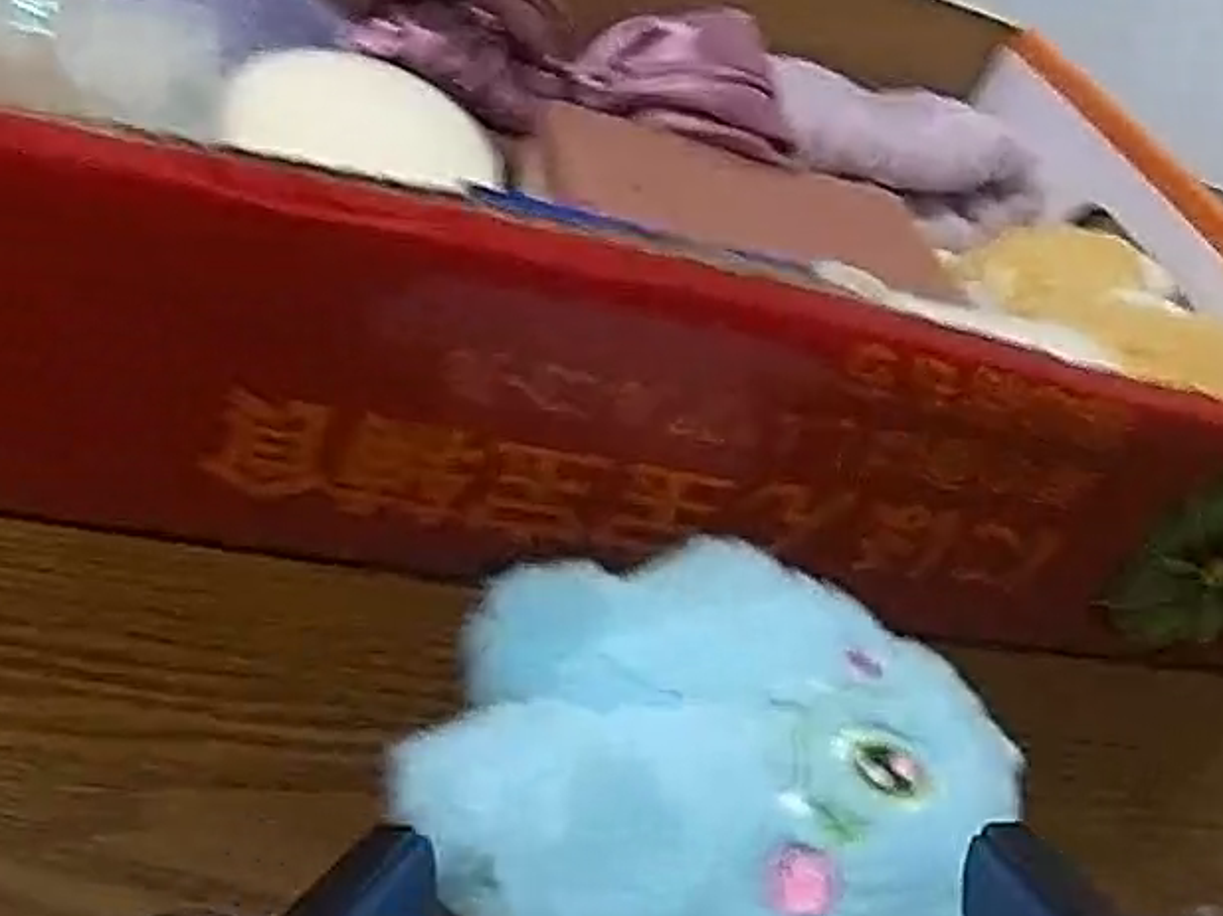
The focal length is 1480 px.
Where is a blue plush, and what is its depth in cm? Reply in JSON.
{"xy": [697, 812], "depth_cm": 17.8}
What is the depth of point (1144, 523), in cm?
27.3
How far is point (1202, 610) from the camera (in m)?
0.30
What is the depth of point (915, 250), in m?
0.36
